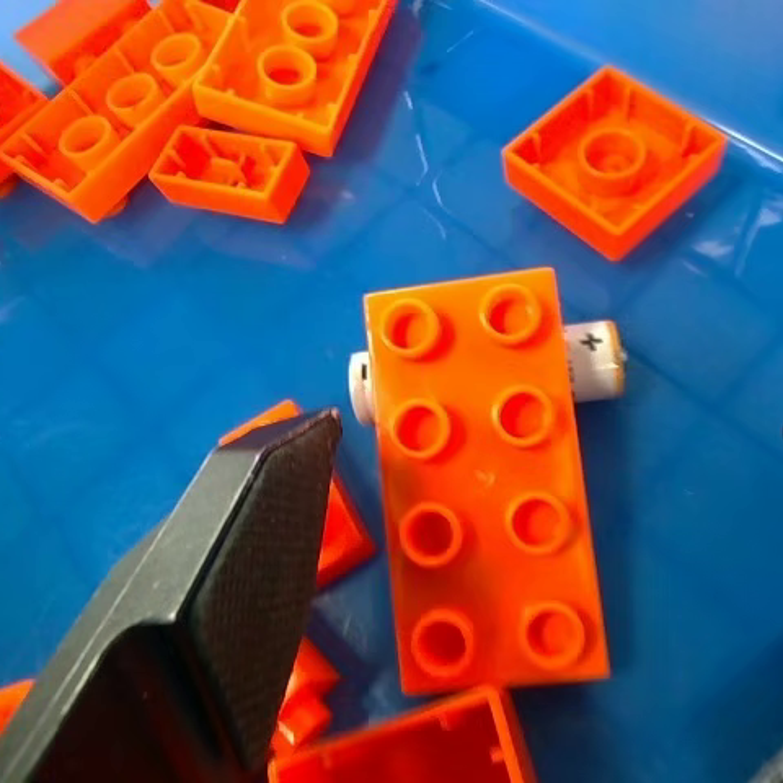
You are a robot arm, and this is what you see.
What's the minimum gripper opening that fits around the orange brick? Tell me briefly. Best guess: 3.0 cm.
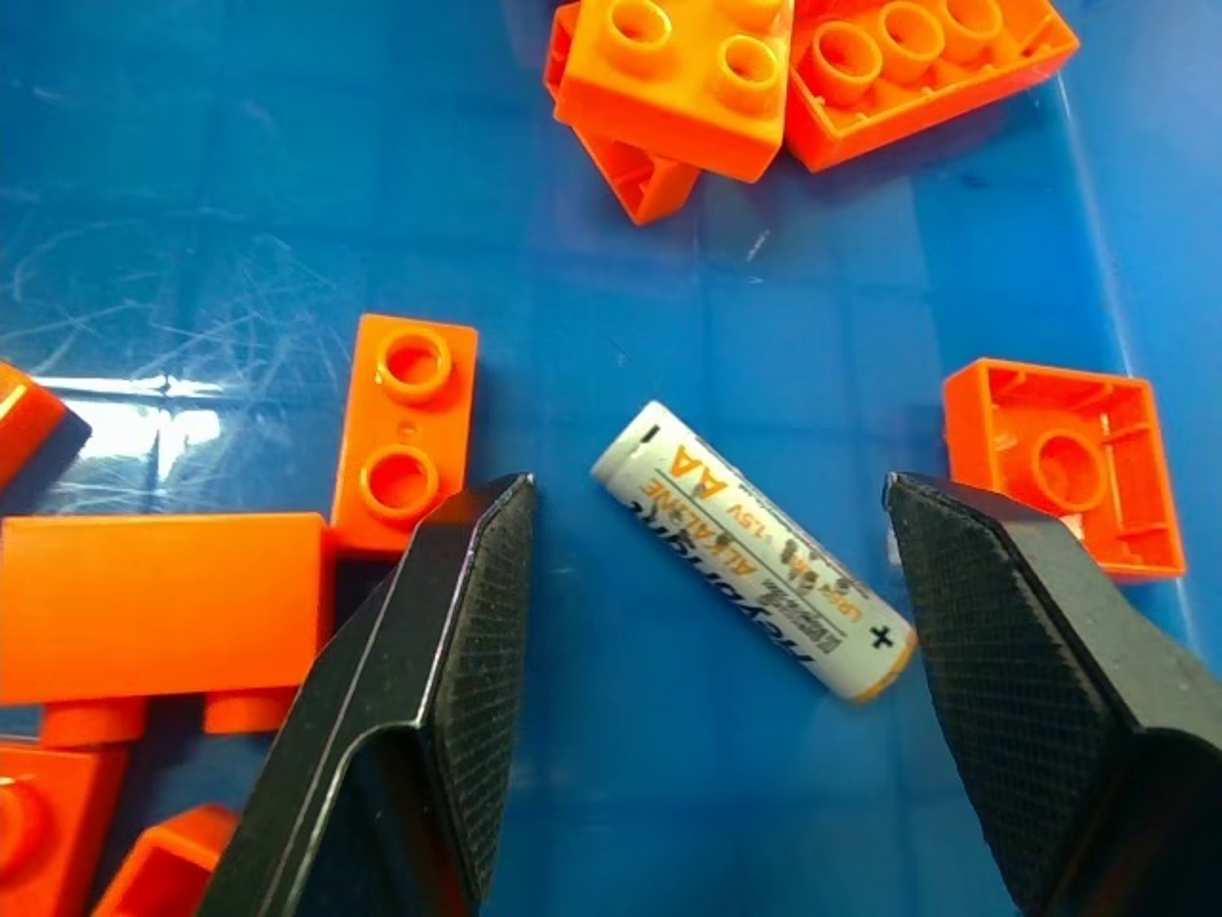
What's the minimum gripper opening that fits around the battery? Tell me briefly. Best guess: 1.4 cm.
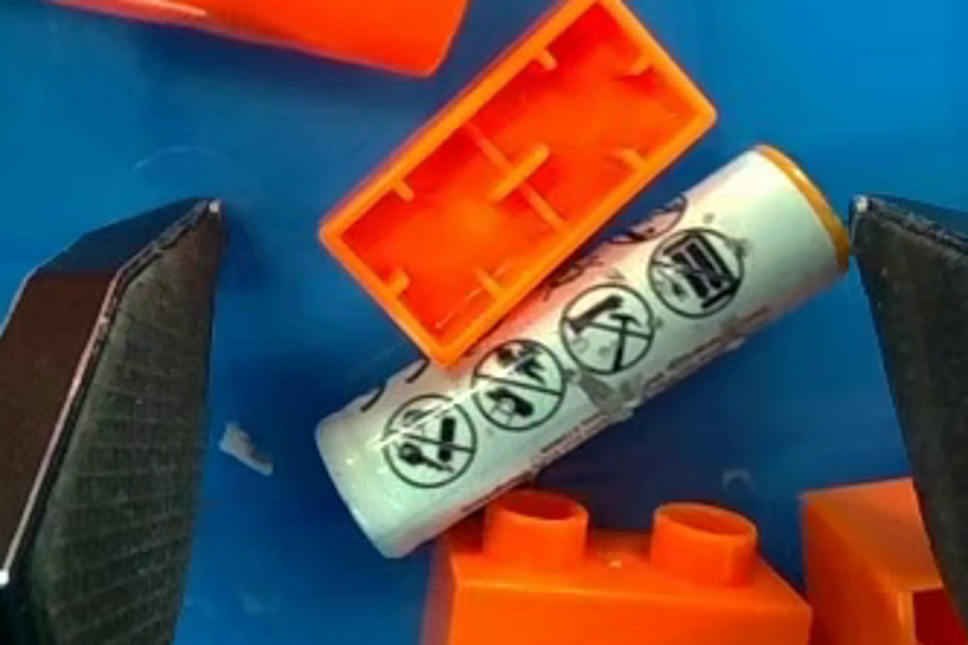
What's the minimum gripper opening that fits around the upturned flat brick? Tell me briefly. Best guess: 1.6 cm.
